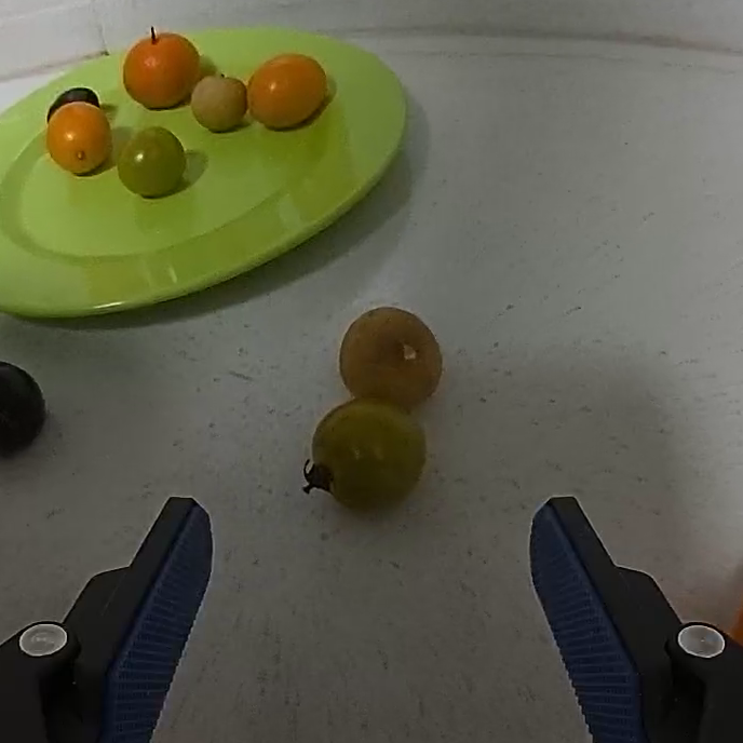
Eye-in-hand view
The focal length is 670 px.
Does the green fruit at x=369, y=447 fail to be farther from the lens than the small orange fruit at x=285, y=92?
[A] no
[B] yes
[B]
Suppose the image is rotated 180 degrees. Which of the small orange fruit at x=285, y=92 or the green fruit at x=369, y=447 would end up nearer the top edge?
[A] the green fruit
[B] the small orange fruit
[A]
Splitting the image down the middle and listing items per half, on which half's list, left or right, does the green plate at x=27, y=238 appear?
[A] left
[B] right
[A]
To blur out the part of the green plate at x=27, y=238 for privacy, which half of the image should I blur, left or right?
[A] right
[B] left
[B]
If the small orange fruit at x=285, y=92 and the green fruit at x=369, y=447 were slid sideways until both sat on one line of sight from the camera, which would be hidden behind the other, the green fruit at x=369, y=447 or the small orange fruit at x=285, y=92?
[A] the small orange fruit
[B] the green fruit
[A]
